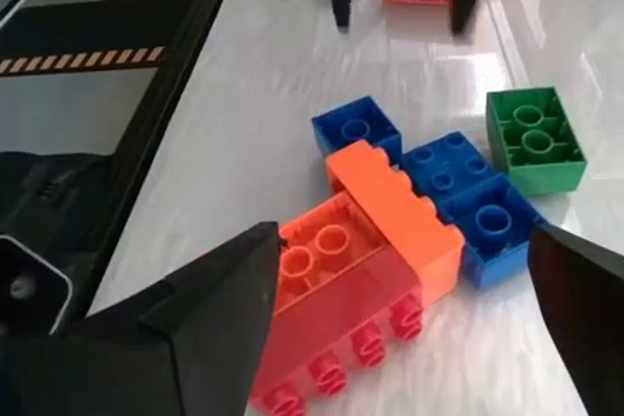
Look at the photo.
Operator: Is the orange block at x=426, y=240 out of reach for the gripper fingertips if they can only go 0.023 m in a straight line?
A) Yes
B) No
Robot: A) Yes
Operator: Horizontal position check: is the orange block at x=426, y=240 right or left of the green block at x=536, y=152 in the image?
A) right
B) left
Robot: B) left
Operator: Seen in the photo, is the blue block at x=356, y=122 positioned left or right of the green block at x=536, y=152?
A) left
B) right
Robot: A) left
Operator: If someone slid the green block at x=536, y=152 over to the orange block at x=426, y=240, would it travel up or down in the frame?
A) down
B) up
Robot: A) down
